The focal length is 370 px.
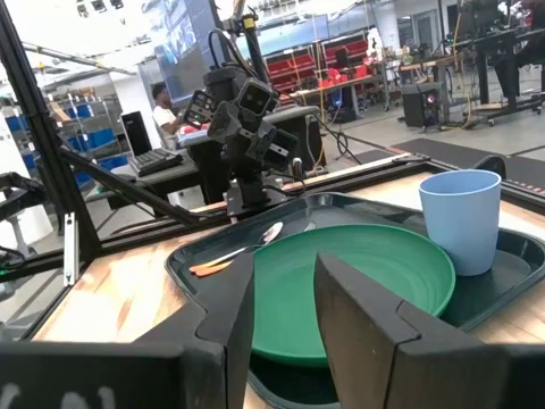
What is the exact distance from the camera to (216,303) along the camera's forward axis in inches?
2.83

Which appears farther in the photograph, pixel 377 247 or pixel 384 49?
pixel 384 49

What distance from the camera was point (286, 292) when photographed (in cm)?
45.6

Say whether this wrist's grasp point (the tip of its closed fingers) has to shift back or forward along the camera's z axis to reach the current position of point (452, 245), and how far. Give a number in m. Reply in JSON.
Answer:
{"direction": "forward", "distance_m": 0.302}

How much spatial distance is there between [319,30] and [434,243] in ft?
15.766

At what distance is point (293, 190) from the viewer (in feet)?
2.856

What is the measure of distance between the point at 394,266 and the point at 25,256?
90.9cm

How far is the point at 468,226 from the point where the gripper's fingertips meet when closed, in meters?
0.352

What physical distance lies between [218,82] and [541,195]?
1.698 ft

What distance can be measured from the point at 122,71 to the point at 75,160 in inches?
166.54

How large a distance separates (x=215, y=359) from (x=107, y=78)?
502.9cm

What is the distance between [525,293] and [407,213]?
0.786 ft

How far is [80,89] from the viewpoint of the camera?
4.279 m

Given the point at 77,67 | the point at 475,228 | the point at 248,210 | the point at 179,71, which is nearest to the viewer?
the point at 475,228

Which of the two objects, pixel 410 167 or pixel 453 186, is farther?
pixel 410 167

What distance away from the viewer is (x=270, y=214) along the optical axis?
728 millimetres

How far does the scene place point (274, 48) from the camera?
4.603 m

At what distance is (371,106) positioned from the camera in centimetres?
512.6

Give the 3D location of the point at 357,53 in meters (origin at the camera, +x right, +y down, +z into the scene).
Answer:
(1.079, -1.930, 4.771)

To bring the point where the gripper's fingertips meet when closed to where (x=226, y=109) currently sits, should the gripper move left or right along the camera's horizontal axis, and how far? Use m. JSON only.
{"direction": "left", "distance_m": 0.076}

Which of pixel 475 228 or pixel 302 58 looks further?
pixel 302 58

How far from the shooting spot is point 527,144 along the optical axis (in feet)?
10.541

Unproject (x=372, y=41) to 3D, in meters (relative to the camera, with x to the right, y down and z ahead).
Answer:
(1.264, -2.060, 4.708)

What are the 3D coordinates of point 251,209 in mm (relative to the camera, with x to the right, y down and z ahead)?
(-45, 11, 779)

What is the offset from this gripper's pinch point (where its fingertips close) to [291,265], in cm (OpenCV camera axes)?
(2.1, 6.4, 39.2)

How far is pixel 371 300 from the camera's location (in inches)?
2.94

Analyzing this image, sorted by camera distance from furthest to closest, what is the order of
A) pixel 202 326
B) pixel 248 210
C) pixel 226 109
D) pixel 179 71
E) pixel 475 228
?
pixel 179 71
pixel 248 210
pixel 226 109
pixel 475 228
pixel 202 326
